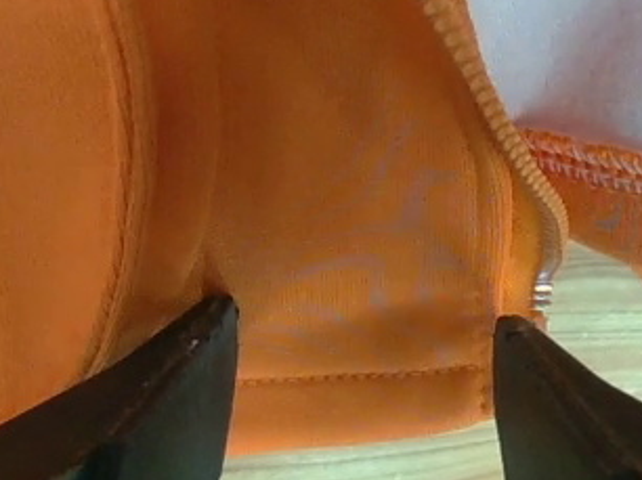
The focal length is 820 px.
Judging by eye, point (424, 216) is 14 centimetres from the camera.
The hem at (353, 388) is at a depth of 16 centimetres.
Seen from the camera, point (271, 292) lies at a depth of 14 centimetres.
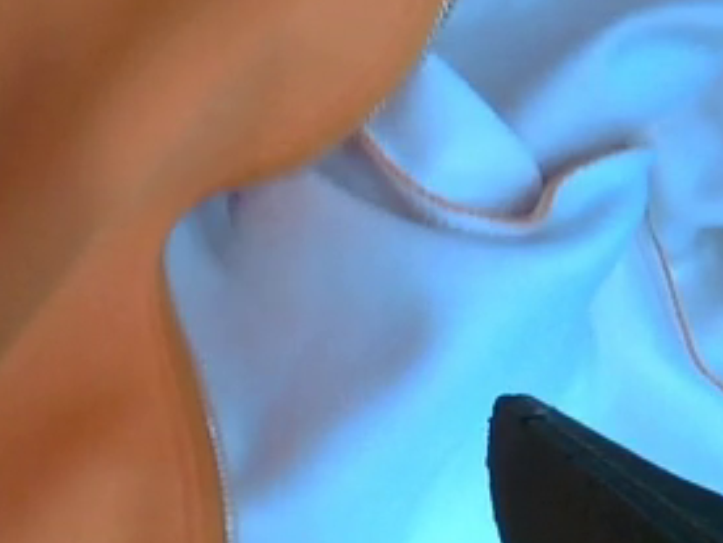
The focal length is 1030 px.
Judging by eye, point (87, 98) is 24 centimetres from the camera.
Point (258, 465) is at a depth of 28 centimetres.
Seen from the camera, point (711, 30) lies at a depth of 33 centimetres.
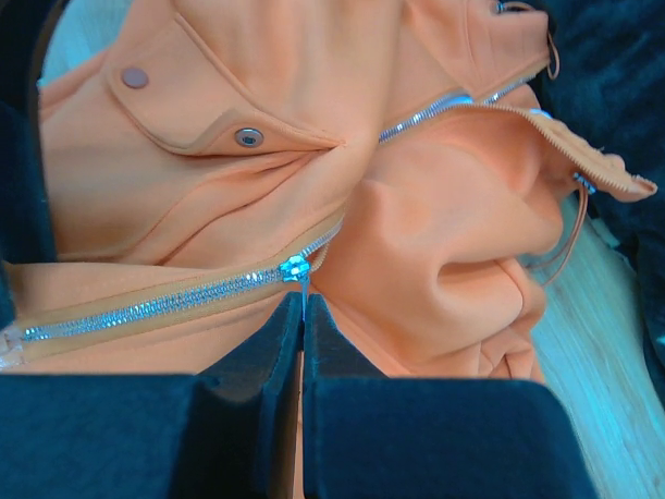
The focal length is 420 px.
Judging by eye, the collar at (435, 107) is 32 centimetres from the camera.
The silver zipper slider at (295, 269) is at a depth of 17 centimetres.
Seen from the camera, point (66, 459) lies at a depth of 3 centimetres.
